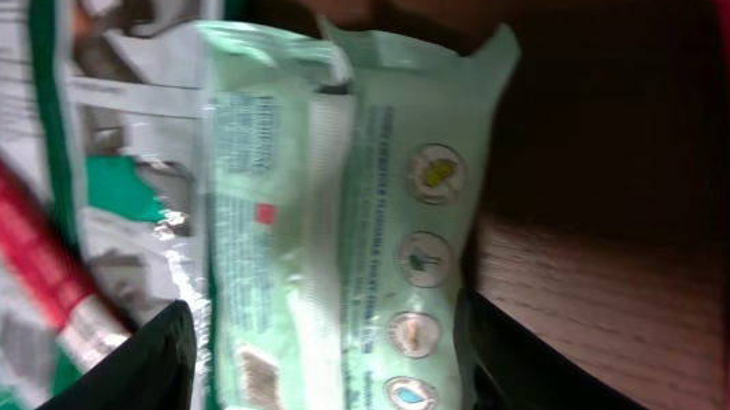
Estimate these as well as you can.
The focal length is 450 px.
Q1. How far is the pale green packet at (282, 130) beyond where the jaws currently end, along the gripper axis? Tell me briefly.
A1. Roughly 32 mm ahead of the tips.

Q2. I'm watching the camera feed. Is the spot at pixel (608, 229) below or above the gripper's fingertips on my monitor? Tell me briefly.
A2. The spot at pixel (608, 229) appears above the gripper's fingertips in the image.

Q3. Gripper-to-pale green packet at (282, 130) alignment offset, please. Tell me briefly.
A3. Shift 8 mm left and 35 mm up.

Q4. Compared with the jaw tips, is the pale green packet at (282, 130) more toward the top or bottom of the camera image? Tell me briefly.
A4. The pale green packet at (282, 130) is nearer the top of the camera image than the jaw tips.

